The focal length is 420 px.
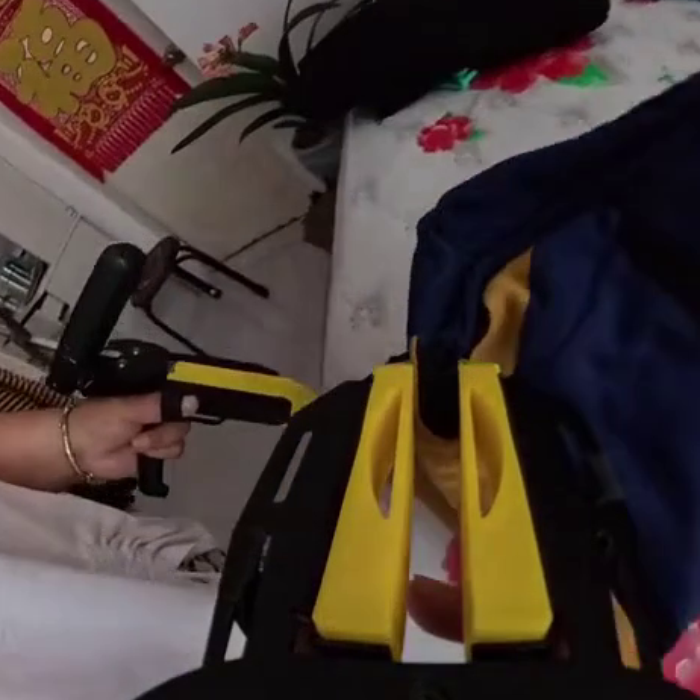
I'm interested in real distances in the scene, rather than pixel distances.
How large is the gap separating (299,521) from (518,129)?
0.544 meters

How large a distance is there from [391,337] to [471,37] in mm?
480

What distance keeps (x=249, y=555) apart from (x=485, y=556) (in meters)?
0.042

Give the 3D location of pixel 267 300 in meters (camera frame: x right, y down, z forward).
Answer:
(-0.448, -0.265, 2.278)

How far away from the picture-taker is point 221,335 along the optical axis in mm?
2362

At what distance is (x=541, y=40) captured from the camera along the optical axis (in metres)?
0.496

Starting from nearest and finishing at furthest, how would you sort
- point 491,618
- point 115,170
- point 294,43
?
point 491,618
point 294,43
point 115,170

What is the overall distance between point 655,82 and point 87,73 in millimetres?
2026

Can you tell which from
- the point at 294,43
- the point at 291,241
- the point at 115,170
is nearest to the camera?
the point at 294,43

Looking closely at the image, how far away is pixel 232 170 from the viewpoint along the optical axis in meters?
2.033

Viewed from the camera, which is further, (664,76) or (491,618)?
(664,76)

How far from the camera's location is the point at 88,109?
5.189 feet

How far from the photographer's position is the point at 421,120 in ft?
1.894

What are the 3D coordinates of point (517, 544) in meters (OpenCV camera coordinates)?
(0.028, 0.034, 0.064)

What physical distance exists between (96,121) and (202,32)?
876 mm

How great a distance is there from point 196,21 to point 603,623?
160.2 cm

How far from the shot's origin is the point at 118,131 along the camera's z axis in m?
1.710

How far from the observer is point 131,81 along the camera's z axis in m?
1.514

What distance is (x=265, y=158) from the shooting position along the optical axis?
6.562 feet

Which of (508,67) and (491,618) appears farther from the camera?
(508,67)

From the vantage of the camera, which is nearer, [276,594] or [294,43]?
[276,594]

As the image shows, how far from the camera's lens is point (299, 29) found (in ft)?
3.452

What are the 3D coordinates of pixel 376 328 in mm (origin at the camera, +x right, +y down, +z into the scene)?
(27, -23, 435)
